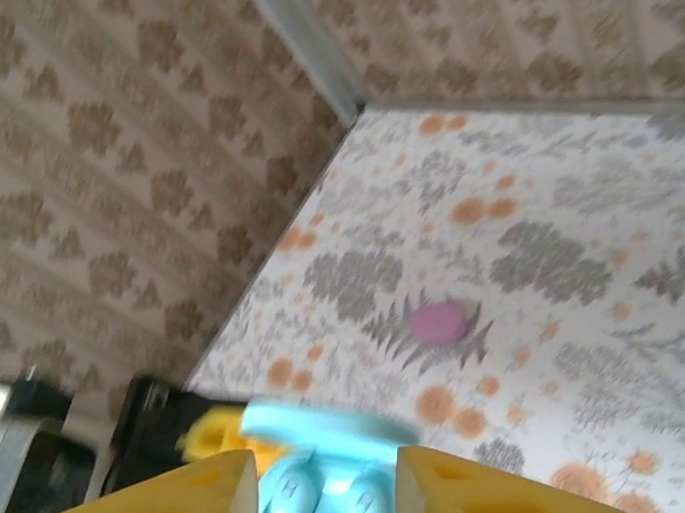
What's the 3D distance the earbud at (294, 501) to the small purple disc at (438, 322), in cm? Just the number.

39.4

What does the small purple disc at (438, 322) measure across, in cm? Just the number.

5.8

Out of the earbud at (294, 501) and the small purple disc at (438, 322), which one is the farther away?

small purple disc

